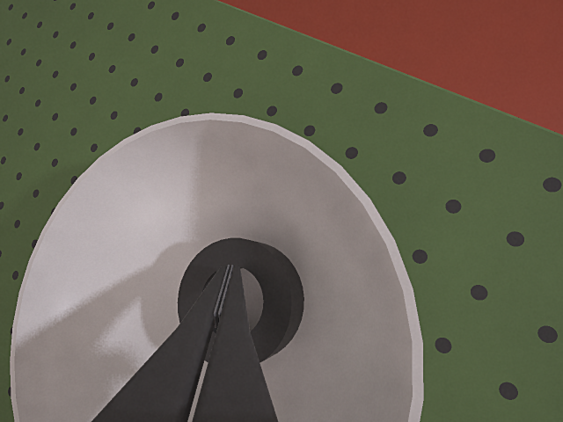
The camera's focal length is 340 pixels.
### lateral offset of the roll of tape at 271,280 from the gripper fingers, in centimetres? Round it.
Right by 2 centimetres.

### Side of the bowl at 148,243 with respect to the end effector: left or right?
Left.

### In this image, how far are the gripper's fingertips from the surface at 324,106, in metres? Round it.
Approximately 0.10 metres.

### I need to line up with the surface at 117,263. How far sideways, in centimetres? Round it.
Left by 7 centimetres.

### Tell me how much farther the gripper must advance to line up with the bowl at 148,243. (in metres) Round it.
Approximately 0.04 metres.

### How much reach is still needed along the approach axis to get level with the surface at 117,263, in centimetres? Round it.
Approximately 3 centimetres.

